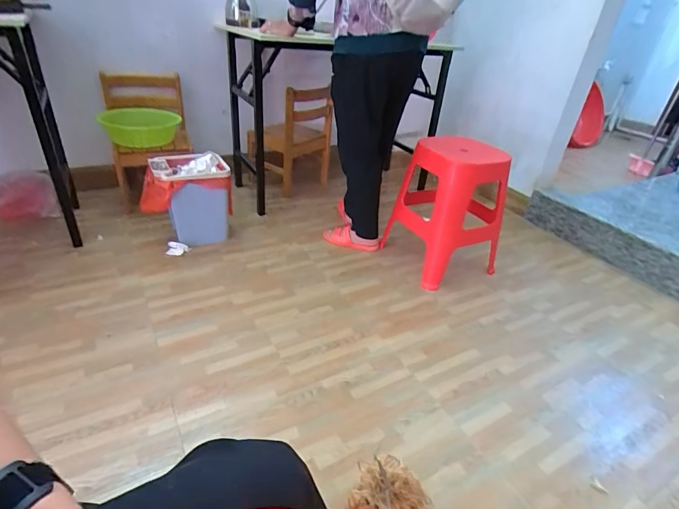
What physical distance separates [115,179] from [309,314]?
3.962 feet

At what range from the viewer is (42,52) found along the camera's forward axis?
1.46 m

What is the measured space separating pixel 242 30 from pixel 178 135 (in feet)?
1.94

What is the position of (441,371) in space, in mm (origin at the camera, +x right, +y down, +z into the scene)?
(293, 335, 1134)

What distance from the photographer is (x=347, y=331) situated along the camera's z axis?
123.8cm

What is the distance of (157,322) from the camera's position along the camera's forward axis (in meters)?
1.20

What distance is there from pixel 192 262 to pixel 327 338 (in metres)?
0.66

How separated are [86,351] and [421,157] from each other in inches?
49.12

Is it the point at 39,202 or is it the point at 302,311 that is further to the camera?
the point at 39,202

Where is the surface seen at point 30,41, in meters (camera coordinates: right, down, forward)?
(-1.084, -0.745, 1.379)

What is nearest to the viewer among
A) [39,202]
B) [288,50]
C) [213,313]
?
[213,313]

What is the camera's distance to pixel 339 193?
208.1cm

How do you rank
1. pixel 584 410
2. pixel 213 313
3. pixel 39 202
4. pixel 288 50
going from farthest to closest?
1. pixel 288 50
2. pixel 39 202
3. pixel 213 313
4. pixel 584 410

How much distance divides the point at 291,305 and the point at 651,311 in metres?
1.36

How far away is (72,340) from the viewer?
3.675 ft

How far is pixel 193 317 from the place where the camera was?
49.34 inches

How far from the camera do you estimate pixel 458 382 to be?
1.10 m

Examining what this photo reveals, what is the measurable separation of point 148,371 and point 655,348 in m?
1.57

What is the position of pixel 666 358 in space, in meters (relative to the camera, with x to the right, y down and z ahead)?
(1.056, 0.334, 1.278)

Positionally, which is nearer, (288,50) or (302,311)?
(302,311)

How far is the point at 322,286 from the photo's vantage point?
1428mm

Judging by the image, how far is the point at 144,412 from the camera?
92.8cm

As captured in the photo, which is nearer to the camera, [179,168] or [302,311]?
[302,311]
